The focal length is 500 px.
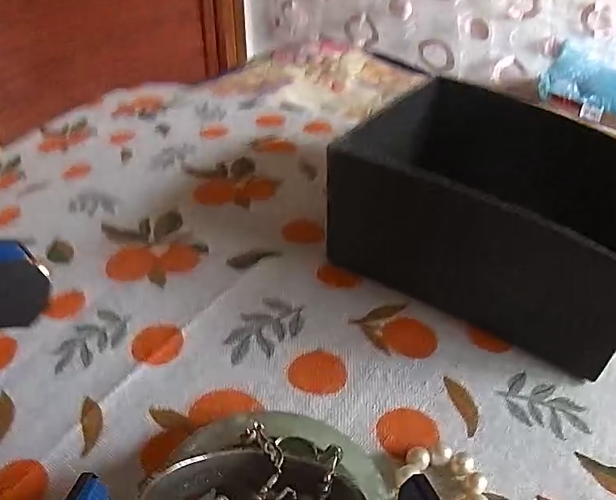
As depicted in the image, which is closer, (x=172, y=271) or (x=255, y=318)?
(x=255, y=318)

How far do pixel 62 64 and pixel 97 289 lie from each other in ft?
2.859

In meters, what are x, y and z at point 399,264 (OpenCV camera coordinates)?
(0.036, 0.005, 0.196)

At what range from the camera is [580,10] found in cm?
152.4

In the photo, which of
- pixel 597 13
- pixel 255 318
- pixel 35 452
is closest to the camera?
pixel 35 452

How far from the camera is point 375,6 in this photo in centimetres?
190.2

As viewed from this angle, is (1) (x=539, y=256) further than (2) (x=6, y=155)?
No

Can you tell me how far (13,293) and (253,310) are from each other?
100 mm

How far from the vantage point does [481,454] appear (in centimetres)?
14.6

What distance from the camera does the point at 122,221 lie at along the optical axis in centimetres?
24.7

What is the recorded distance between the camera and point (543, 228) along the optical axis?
15.1 centimetres

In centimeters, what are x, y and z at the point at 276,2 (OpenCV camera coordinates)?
(-10.9, -114.5, 208.1)

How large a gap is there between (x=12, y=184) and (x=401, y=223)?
0.839 feet

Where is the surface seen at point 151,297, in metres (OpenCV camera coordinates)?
(-0.065, 0.019, 0.200)

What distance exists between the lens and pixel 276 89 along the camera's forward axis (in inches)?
44.13

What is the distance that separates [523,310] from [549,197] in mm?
110

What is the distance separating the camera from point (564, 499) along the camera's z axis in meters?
0.132

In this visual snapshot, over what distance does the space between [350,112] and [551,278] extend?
1018mm

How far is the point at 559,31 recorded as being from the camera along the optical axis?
1.612m

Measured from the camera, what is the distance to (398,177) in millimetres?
174

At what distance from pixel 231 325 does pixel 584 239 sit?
0.132 metres

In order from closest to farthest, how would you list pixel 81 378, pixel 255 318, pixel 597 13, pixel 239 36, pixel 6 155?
pixel 81 378 → pixel 255 318 → pixel 6 155 → pixel 597 13 → pixel 239 36

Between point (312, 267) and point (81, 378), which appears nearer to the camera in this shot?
point (81, 378)
